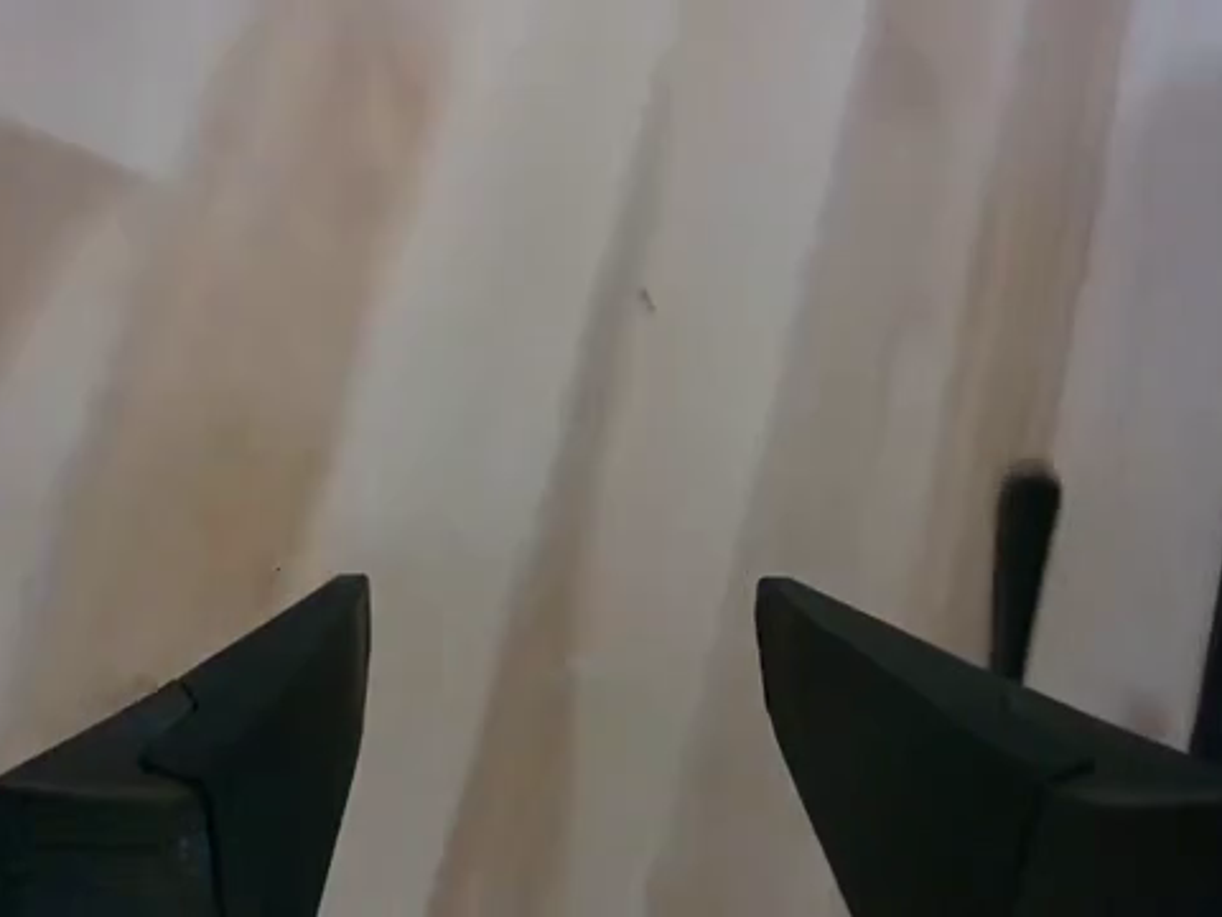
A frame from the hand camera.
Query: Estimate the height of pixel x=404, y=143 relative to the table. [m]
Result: 0.000
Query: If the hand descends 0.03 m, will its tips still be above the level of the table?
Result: Yep.
